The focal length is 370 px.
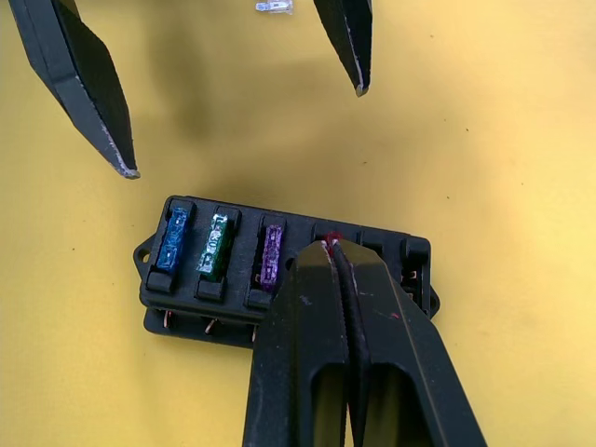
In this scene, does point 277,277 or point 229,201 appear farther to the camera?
point 229,201

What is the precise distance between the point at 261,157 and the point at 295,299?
9.8 cm

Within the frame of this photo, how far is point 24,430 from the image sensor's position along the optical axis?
0.12m

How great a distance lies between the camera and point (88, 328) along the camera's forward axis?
129 millimetres

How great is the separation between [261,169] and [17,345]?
0.351 feet

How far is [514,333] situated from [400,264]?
0.05 metres

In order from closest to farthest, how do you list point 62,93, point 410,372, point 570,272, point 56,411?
point 410,372 → point 62,93 → point 56,411 → point 570,272

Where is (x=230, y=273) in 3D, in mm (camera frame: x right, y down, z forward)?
(-21, 16, 117)

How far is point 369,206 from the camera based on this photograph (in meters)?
0.15

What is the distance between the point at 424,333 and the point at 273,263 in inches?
2.38

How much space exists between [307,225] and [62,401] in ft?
0.33

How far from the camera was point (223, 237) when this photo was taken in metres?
0.12

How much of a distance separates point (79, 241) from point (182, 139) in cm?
5.7

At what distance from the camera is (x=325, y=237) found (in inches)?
4.92

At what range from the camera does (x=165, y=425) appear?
0.395 ft

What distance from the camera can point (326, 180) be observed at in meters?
0.15

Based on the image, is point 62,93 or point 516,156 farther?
point 516,156

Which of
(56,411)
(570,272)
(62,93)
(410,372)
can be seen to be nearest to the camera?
(410,372)

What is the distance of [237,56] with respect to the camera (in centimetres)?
17.1

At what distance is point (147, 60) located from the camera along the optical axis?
0.17 m

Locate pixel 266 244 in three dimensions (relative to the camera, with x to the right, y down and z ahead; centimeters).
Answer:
(-1.0, 0.7, 12.0)

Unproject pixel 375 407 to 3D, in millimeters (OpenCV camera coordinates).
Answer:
(13, 31, 61)

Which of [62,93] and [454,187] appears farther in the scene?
[454,187]
